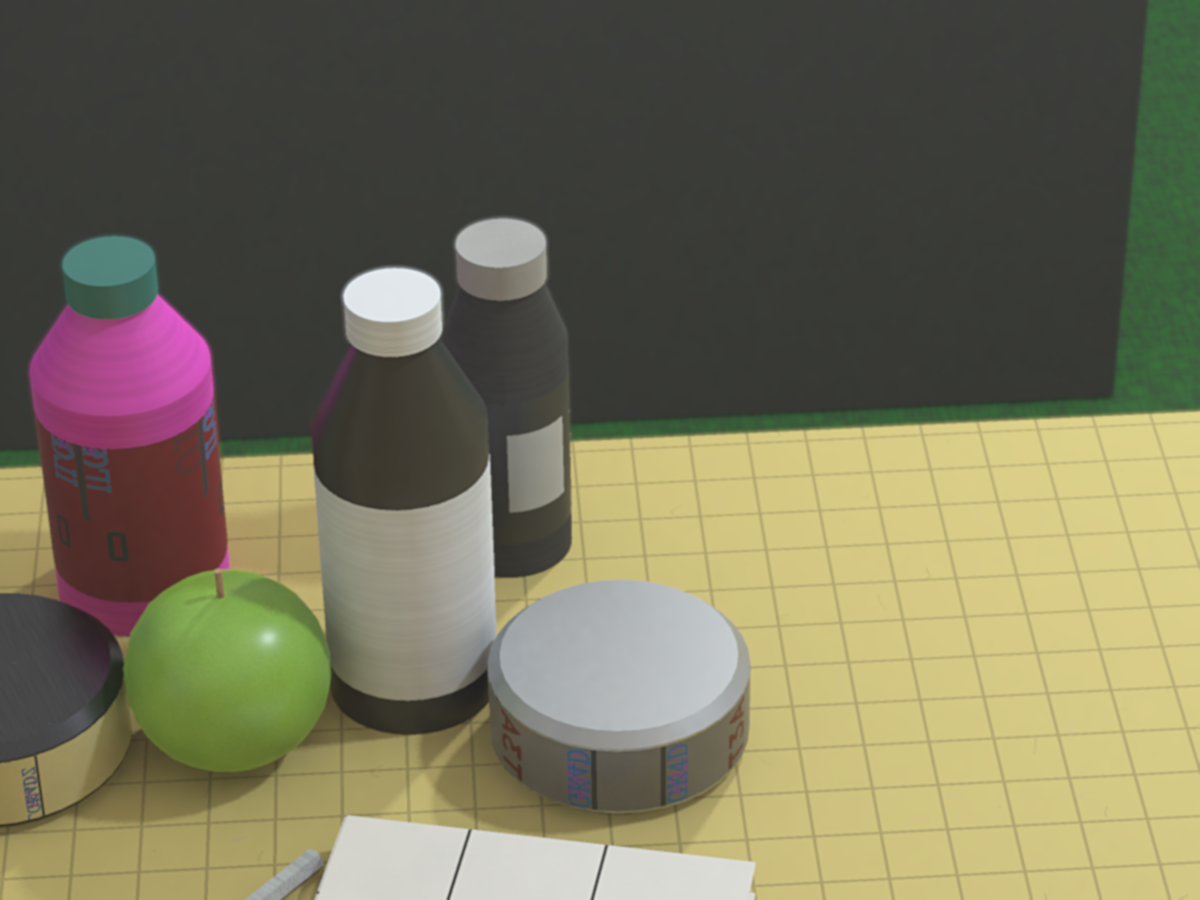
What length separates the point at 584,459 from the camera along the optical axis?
1.29m

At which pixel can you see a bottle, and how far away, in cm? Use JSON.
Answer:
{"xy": [126, 438], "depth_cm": 116.5}

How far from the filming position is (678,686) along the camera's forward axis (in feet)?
3.72

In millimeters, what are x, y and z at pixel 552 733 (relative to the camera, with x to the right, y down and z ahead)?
(-15, 89, 1121)

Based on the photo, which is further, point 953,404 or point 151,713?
point 953,404

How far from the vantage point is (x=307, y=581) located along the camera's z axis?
48.73 inches

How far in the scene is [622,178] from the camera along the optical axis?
8.291 feet

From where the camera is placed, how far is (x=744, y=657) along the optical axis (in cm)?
114.9

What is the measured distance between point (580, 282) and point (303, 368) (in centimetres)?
21.4

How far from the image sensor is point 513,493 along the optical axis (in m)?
1.22

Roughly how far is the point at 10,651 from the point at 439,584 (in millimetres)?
142

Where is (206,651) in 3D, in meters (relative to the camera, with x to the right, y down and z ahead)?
(-0.124, 0.063, 1.119)

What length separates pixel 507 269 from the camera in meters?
1.17

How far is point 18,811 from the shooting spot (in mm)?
1129

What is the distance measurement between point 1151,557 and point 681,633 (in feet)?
0.62

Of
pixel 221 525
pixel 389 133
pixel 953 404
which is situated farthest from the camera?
pixel 953 404

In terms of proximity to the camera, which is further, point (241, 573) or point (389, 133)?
point (389, 133)

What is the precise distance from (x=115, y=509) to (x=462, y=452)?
0.450ft
